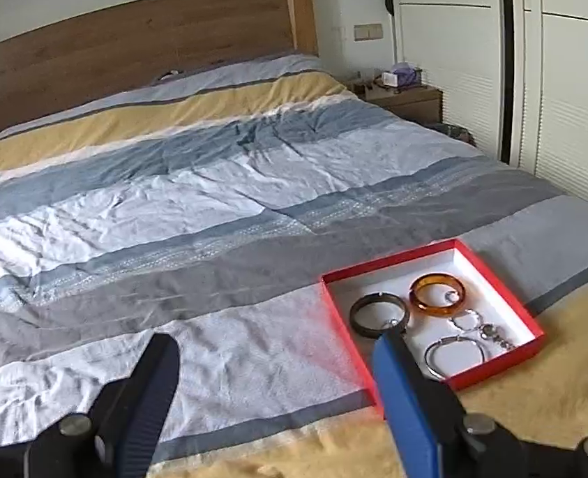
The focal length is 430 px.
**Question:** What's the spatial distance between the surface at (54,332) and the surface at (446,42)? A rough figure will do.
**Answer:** 6 ft

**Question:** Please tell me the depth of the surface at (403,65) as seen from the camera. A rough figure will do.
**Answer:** 6 ft

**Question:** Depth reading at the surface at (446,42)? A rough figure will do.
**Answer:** 6 ft

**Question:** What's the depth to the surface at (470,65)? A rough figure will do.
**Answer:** 5 ft

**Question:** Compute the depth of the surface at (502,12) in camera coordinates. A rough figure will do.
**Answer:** 4 ft

